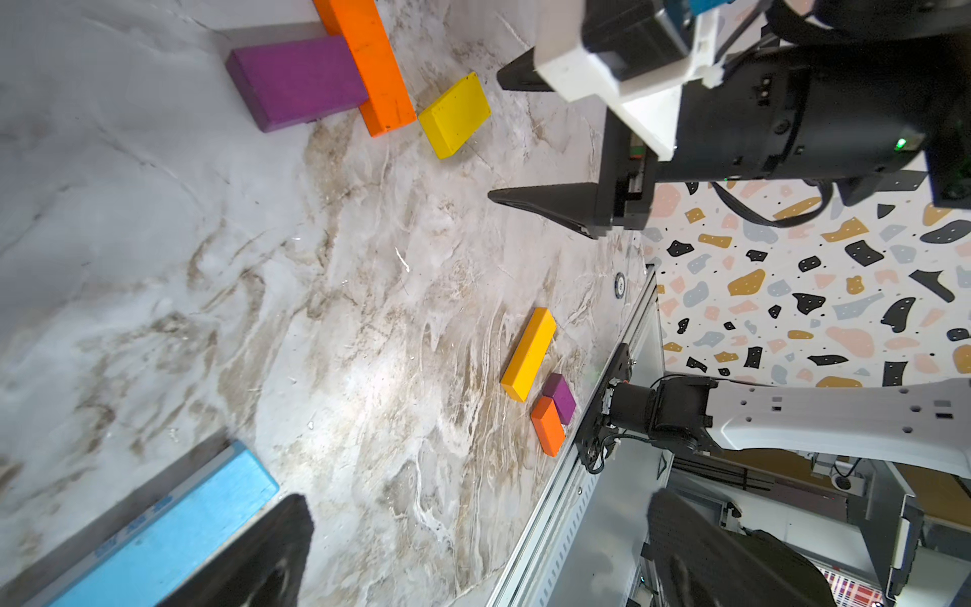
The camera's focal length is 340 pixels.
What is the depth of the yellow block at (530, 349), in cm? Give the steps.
Real size ~ 9.1 cm
Edge pixels: (510, 397), (548, 310)
Apparent size = sqrt((548 - 510)**2 + (397 - 310)**2) = 95 px
Distance = focal length * real size / apparent size = 340 * 9.1 / 95 = 32.6 cm
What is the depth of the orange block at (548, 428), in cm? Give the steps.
Real size ~ 6.5 cm
Edge pixels: (539, 400), (557, 453)
Apparent size = sqrt((557 - 539)**2 + (453 - 400)**2) = 56 px
Distance = focal length * real size / apparent size = 340 * 6.5 / 56 = 39.5 cm
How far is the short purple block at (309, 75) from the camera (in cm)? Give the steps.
Real size ~ 5.9 cm
Edge pixels: (240, 93), (355, 65)
Apparent size = sqrt((355 - 240)**2 + (93 - 65)**2) = 118 px
Distance = focal length * real size / apparent size = 340 * 5.9 / 118 = 17.0 cm
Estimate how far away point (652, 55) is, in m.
0.110
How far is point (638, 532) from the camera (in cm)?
72.6
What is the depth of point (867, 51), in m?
0.149
